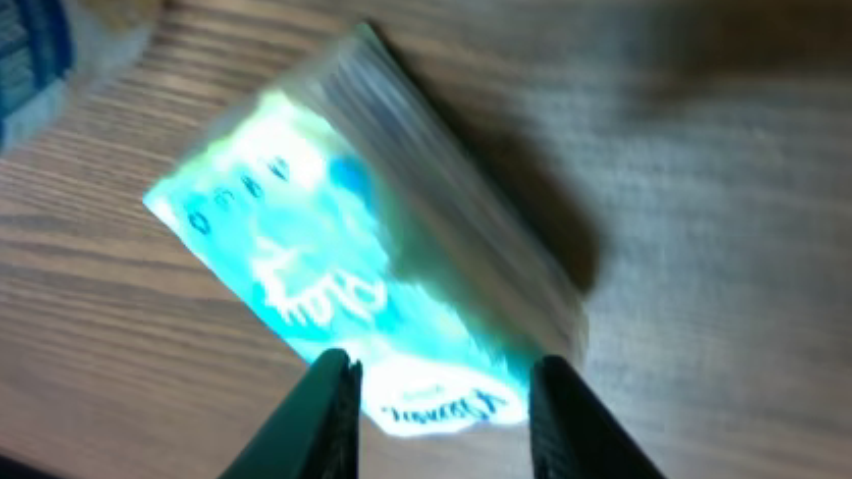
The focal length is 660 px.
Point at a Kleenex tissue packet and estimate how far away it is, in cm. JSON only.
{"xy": [331, 200], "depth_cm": 10.5}
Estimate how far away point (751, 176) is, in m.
0.10
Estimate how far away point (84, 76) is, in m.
0.11
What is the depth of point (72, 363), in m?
0.24
